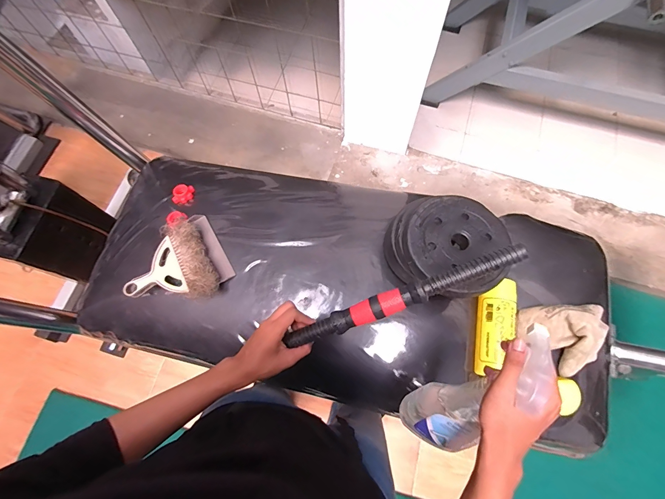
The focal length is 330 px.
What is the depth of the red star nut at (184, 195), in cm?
75.9
